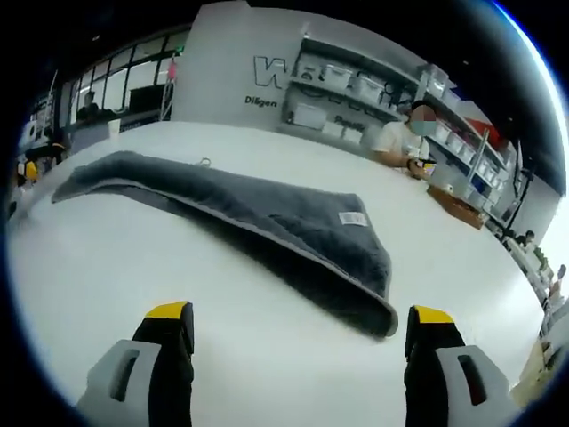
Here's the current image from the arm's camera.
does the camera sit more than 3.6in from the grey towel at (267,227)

Yes.

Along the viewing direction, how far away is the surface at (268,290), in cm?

The surface at (268,290) sits about 17.8cm away.

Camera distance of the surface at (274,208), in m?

The depth is 0.283m.

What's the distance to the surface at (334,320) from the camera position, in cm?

Roughly 16.4cm from the viewpoint.

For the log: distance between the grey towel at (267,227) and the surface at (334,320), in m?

Roughly 0.122m in a straight line.

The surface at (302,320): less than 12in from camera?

Yes.

